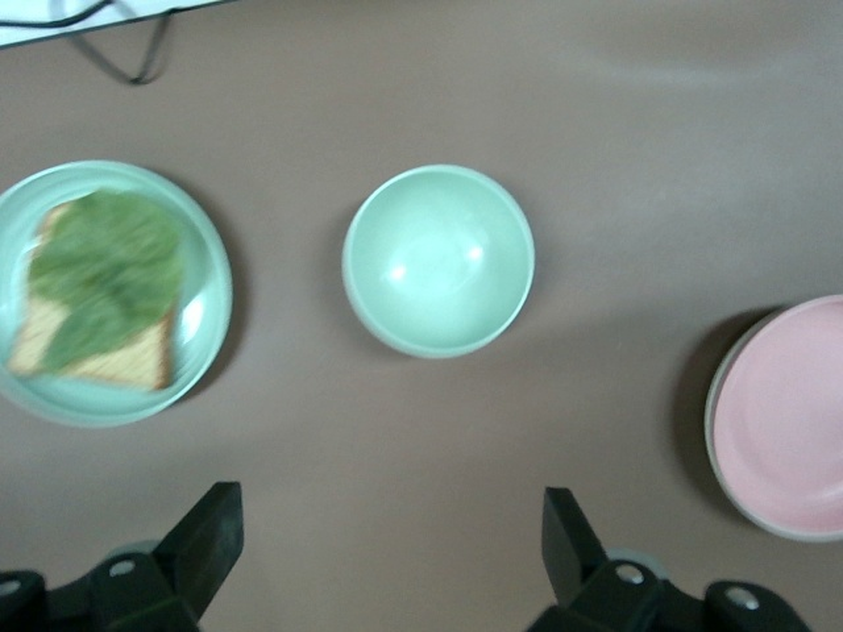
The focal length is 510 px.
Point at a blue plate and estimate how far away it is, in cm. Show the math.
Position in the image: (74, 402)
Endpoints: (115, 162), (115, 424)
Size in pixels = 424 - 162 = 262 px
True size ~ 20.2 cm
Distance = focal length * true size / size in pixels = 510 * 20.2 / 262 = 39.3 cm
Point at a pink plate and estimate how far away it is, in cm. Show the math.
Position in the image: (773, 411)
Endpoints: (774, 315), (774, 532)
Size in pixels = 532 - 315 = 217 px
True size ~ 17.8 cm
Distance = focal length * true size / size in pixels = 510 * 17.8 / 217 = 41.8 cm
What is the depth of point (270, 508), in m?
0.42
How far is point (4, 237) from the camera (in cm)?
39.5
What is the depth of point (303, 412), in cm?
42.0
